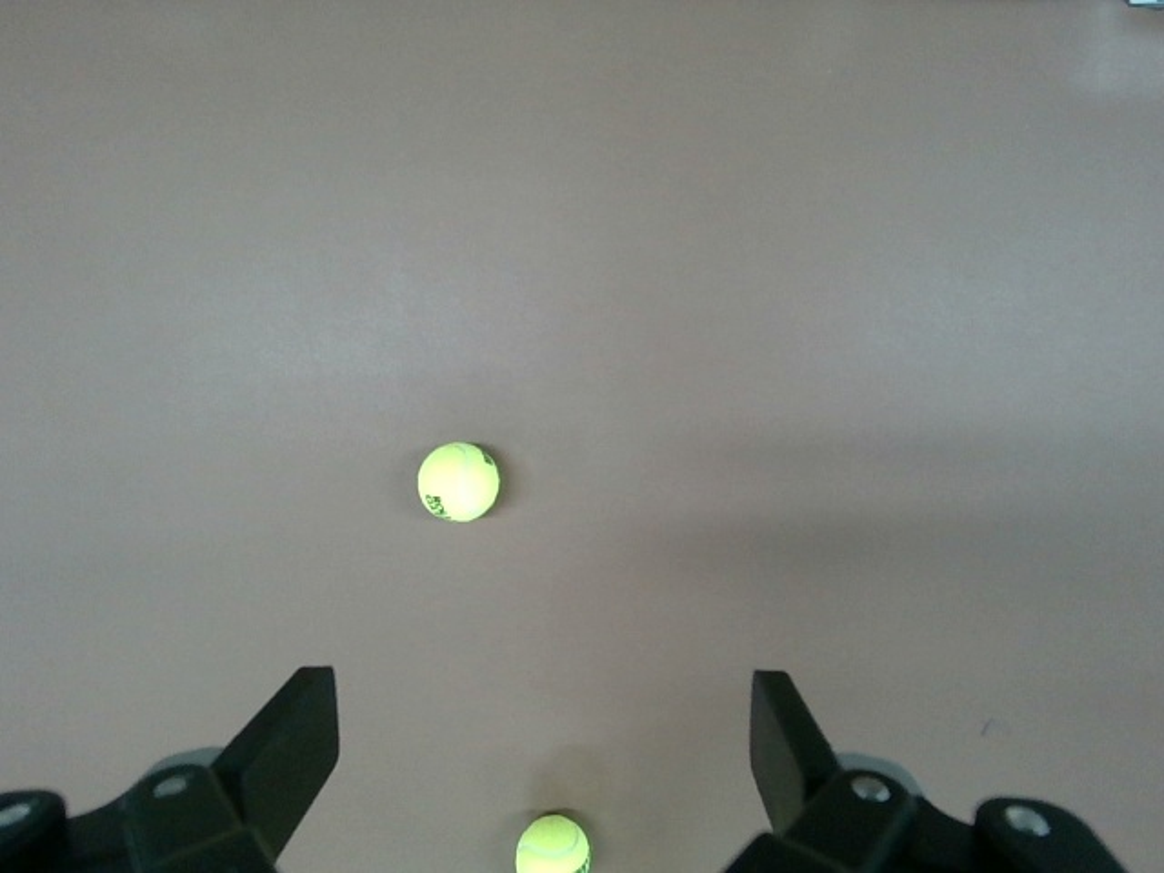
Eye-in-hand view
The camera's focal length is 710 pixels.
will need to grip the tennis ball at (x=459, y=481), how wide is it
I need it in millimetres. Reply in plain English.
The real-world width of the tennis ball at (x=459, y=481) is close to 66 mm.
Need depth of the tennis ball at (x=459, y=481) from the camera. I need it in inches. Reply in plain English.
The tennis ball at (x=459, y=481) sits 22.8 in from the camera.
